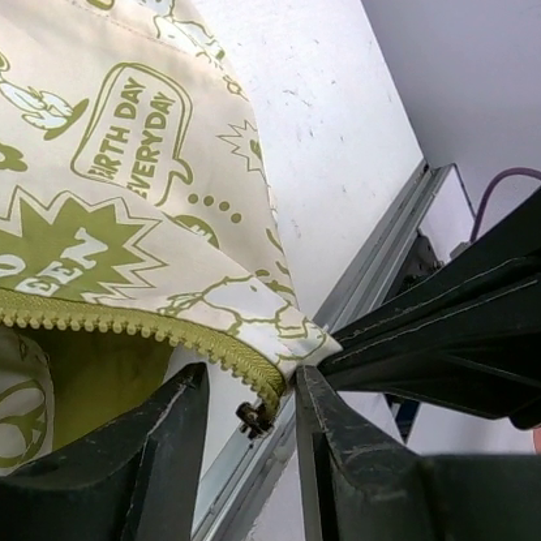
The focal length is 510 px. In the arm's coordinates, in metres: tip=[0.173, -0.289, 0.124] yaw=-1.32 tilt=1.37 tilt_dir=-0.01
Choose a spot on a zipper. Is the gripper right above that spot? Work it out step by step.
Zipper: pixel (267, 382)
Where the gripper would land: (249, 375)
Offset right in the picture ≈ -0.007 m, after correcting for the viewing angle (in raw pixels, the point is right of the landing spot)
Offset up in the picture ≈ -0.006 m
Picture right, in the arm's axes = (cos(yaw), sin(yaw)) = (cos(-1.32), sin(-1.32)) = (0.248, -0.969)
Picture up, in the arm's axes = (-sin(yaw), cos(yaw)) = (0.969, 0.248)
Move = offset right × picture right + offset up × picture up = -0.007 × (0.248, -0.969) + (-0.006) × (0.969, 0.248) = (-0.008, 0.005) m
Goal = tip + move = (0.173, -0.289) + (-0.008, 0.005) = (0.165, -0.284) m
Length of the move = √((-0.008)² + 0.005²) = 0.009 m
Lined up (within 0.02 m)? 0.009 < 0.02, so yes
